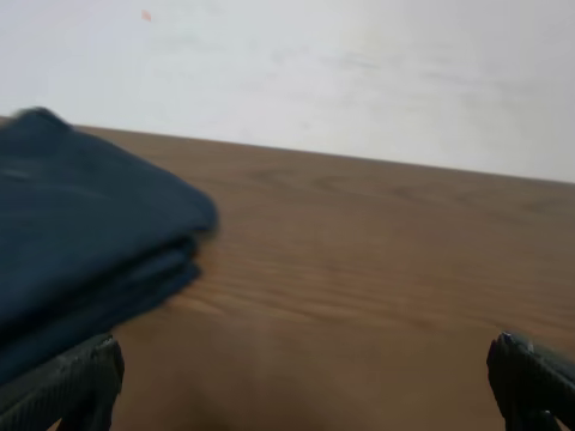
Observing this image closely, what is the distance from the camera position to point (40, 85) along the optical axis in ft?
1.914

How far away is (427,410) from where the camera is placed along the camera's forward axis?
0.874ft

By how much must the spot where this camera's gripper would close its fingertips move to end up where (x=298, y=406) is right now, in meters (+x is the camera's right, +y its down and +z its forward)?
(0.004, 0.095, 0.165)

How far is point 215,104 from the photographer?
1.911 feet

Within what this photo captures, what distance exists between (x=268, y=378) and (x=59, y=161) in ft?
0.905

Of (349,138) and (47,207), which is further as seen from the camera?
(349,138)

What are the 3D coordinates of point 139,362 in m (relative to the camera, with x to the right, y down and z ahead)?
(-0.104, 0.103, 0.278)

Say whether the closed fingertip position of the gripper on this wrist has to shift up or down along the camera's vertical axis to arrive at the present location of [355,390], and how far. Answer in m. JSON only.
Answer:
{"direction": "down", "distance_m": 0.091}

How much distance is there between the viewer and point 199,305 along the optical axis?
327 millimetres

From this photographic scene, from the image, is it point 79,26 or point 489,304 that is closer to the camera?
point 489,304

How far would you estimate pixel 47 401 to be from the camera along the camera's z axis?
72 mm

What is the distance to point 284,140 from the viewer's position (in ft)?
1.996

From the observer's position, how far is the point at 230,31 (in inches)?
20.81

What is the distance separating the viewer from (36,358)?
251 millimetres

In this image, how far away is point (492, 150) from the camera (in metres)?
0.607

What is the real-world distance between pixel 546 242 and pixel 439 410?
0.316 m

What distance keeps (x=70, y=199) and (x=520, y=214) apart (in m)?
0.538

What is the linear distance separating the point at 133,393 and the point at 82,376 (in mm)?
203

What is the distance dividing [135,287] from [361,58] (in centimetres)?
42.3

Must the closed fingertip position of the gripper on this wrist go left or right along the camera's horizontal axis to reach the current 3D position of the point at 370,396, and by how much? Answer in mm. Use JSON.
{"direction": "right", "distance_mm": 55}

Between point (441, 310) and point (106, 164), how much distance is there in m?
0.339

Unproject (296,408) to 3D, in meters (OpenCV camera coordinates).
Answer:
(0.006, 0.129, 0.259)

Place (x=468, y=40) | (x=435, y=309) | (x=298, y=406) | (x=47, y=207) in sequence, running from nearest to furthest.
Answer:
1. (x=298, y=406)
2. (x=47, y=207)
3. (x=435, y=309)
4. (x=468, y=40)

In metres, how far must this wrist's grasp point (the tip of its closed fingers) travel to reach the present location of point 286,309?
0.244

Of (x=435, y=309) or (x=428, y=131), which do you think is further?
(x=428, y=131)

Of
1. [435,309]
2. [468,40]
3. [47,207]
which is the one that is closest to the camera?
[47,207]

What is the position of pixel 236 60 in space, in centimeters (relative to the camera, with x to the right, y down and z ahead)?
(-7.0, -21.7, 54.8)
